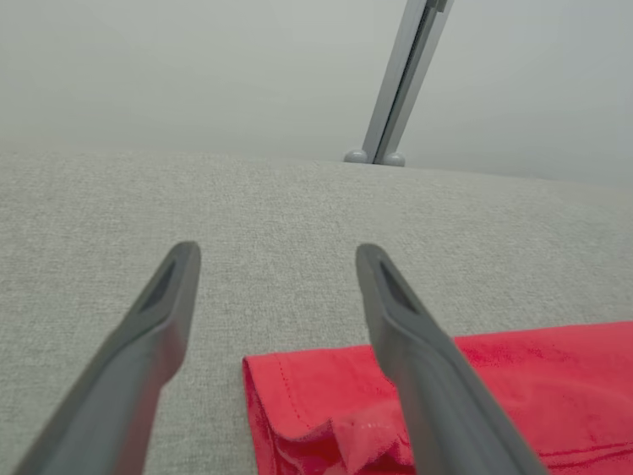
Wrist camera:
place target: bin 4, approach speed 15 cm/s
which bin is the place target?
Bin 4
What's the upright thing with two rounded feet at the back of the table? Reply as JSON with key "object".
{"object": "metal stand or post"}
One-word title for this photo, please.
Gripper
I'd like the distance from the camera to the red garment at (554, 407). Give it in centimetres. Return JSON.
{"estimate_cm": 19.2}
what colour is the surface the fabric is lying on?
Light grey
